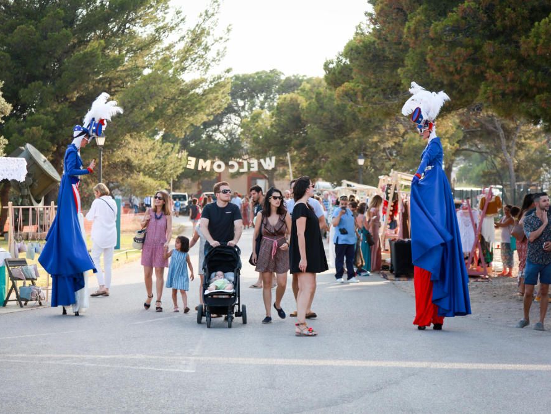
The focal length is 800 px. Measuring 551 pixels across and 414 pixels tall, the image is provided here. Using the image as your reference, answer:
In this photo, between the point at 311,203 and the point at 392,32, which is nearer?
the point at 311,203

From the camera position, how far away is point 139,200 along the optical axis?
7658cm

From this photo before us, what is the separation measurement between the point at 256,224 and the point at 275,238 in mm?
401

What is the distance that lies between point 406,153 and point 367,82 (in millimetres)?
31162

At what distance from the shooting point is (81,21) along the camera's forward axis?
3157 cm

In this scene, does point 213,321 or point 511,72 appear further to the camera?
point 511,72

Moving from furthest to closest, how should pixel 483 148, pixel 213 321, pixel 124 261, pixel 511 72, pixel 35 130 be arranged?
pixel 483 148 > pixel 35 130 > pixel 124 261 > pixel 511 72 > pixel 213 321

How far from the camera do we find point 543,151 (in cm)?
5879

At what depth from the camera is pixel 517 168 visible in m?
56.8

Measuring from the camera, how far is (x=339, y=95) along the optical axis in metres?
21.7

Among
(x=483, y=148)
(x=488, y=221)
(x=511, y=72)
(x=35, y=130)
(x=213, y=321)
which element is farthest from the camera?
(x=483, y=148)

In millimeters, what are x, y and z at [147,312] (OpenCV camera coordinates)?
(-1904, 1564, 11924)

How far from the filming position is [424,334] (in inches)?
389

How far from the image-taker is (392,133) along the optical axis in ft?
155

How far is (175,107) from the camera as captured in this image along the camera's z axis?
34.7m

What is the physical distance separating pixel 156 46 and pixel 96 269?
23.2 meters

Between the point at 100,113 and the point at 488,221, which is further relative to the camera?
the point at 488,221

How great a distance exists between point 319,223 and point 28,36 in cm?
2210

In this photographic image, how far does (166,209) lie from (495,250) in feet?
52.4

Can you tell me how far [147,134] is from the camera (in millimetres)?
39695

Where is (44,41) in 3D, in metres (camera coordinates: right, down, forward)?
(-8.56, -6.12, 29.82)

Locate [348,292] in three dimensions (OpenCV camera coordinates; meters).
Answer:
(1.34, 1.58, 14.83)

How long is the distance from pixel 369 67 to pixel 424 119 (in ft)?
32.0
